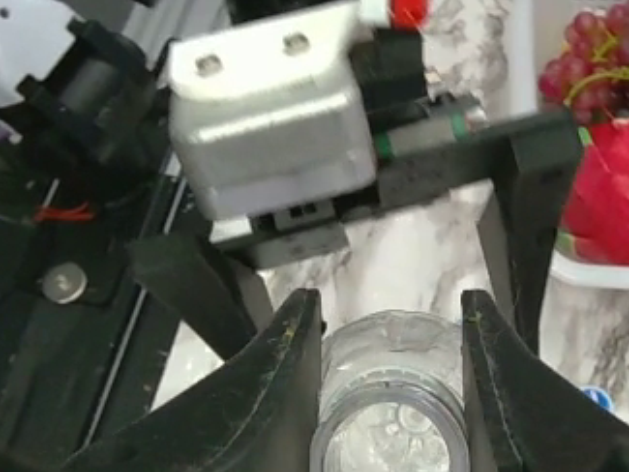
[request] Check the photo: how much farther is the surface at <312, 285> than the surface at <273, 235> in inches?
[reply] 11.5 in.
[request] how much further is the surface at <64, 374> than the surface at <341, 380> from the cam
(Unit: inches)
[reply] by 15.6 in
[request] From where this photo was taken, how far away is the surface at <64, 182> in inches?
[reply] 22.4 in.
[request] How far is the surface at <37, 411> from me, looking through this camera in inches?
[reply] I'd say 20.9 in.
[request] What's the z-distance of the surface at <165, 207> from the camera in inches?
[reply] It's roughly 23.1 in from the lens.
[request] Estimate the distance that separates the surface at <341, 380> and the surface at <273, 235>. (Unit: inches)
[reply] Roughly 4.8 in in a straight line.
